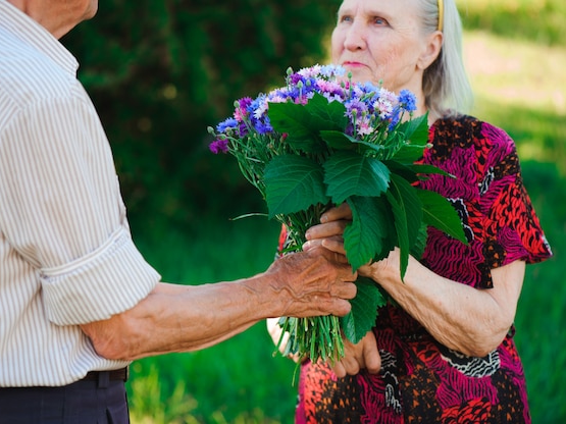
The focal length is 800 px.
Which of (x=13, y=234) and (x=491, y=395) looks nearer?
(x=13, y=234)

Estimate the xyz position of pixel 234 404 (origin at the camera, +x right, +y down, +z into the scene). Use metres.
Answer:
(-0.27, 1.06, 4.40)

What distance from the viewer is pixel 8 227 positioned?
1.65 m

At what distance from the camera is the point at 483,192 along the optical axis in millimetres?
2543

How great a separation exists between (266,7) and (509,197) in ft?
11.6

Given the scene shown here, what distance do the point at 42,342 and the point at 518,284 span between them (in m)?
1.53

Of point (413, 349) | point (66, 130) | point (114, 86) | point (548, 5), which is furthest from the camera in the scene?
point (548, 5)

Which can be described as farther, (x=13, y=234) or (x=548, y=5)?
(x=548, y=5)

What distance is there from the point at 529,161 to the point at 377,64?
5327 mm

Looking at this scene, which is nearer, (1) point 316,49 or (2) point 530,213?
(2) point 530,213

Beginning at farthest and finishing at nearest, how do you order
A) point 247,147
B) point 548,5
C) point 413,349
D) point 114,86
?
point 548,5 → point 114,86 → point 413,349 → point 247,147

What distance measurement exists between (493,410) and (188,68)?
3.84 m

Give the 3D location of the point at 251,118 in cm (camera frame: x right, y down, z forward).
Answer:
(-9, -25, 217)

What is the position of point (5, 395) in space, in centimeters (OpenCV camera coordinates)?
(-62, 41, 178)

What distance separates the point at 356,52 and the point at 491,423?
1279 millimetres

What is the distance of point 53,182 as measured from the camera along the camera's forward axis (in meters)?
1.62

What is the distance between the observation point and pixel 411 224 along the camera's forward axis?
2.02 m

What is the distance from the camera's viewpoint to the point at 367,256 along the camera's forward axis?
1985 mm

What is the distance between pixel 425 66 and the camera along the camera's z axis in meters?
2.77

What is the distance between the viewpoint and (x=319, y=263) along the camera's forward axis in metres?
2.20

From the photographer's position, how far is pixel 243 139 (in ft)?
7.45

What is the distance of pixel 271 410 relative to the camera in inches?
174

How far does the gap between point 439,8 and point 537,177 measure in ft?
16.1
